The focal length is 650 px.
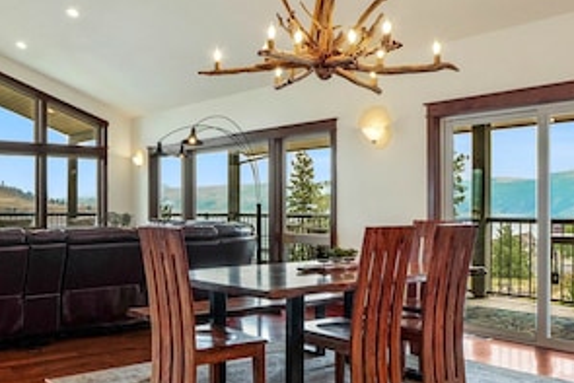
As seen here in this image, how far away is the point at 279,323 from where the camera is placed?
20.0 ft

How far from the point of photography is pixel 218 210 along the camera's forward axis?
29.7 feet

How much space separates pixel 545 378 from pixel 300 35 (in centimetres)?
277

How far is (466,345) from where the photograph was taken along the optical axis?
18.6 feet

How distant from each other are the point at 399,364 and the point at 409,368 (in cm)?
86

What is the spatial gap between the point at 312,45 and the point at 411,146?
2.98 meters

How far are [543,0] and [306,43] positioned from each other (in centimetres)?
255

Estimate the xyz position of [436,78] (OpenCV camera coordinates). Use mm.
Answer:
(1309, -1021, 6400)

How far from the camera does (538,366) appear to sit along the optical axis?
5.00 metres

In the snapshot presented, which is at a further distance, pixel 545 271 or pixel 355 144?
pixel 355 144

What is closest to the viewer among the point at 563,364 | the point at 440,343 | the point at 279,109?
the point at 440,343

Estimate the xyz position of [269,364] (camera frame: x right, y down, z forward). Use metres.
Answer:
(-0.14, 1.20, 4.50)

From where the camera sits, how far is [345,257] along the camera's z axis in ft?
15.2

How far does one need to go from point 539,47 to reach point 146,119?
613cm

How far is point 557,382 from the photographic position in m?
4.54

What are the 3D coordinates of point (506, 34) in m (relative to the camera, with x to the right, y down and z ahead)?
(1.76, -1.30, 5.95)

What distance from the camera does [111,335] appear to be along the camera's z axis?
5322mm

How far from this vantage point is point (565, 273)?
227 inches

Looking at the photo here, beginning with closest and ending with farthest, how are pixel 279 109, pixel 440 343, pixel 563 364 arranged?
pixel 440 343 < pixel 563 364 < pixel 279 109

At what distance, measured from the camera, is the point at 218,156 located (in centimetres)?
902

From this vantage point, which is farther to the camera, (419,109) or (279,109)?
(279,109)

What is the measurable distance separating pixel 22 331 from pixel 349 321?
8.28ft

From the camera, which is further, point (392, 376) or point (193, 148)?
point (193, 148)
